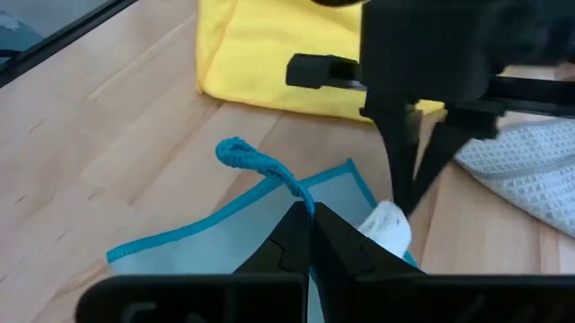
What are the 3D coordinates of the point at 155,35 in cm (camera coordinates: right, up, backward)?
(-12.3, 12.1, -27.2)

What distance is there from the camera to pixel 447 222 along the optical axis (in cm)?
21.0

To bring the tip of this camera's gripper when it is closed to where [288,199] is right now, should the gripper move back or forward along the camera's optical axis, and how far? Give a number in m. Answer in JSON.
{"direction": "forward", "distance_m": 0.094}

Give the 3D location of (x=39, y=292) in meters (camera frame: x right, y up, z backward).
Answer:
(-0.133, -0.070, -0.156)

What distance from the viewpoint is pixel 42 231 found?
172 millimetres

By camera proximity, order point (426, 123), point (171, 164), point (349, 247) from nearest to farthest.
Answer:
point (349, 247)
point (171, 164)
point (426, 123)

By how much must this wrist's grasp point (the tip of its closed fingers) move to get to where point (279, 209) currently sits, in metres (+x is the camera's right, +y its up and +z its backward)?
(-0.015, -0.013, -0.089)

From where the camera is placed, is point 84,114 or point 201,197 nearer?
point 201,197

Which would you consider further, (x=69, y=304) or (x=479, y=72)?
(x=69, y=304)

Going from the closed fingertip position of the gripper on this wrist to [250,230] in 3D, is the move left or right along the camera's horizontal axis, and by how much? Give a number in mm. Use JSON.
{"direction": "left", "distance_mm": 34}

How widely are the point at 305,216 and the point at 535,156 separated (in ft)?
0.863

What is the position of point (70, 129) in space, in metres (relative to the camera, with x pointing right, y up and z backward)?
(-0.157, 0.025, -0.209)

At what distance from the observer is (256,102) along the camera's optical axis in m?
0.240

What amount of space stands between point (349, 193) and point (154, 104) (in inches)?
6.61

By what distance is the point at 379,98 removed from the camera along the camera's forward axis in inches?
6.52

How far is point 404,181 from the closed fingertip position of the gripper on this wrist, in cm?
9.4

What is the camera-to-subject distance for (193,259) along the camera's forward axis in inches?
6.86

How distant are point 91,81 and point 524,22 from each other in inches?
10.88

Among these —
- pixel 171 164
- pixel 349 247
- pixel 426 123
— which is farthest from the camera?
pixel 426 123

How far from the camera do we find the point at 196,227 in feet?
0.607

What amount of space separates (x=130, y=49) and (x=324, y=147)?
194 millimetres

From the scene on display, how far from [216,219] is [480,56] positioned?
0.529 ft

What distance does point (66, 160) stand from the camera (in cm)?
19.7

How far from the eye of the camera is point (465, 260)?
19.7 centimetres

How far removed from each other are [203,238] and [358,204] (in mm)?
109

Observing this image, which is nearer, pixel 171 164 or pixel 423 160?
pixel 423 160

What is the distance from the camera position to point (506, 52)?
0.100 meters
